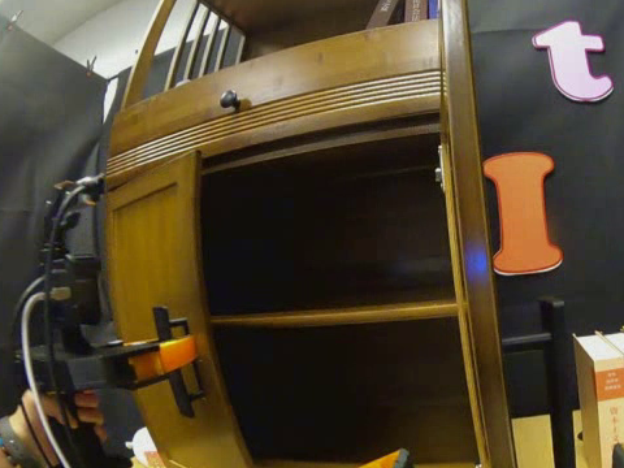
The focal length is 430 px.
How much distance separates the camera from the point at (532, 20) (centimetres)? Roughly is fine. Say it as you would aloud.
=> Ninety-five centimetres.
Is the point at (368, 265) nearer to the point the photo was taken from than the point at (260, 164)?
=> No.
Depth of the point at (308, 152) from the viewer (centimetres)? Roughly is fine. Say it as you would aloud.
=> Fifty-four centimetres.
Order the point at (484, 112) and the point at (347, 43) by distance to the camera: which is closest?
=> The point at (347, 43).
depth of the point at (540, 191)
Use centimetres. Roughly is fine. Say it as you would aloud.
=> Eighty-nine centimetres.
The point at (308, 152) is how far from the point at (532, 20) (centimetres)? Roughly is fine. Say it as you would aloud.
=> Ninety-three centimetres.
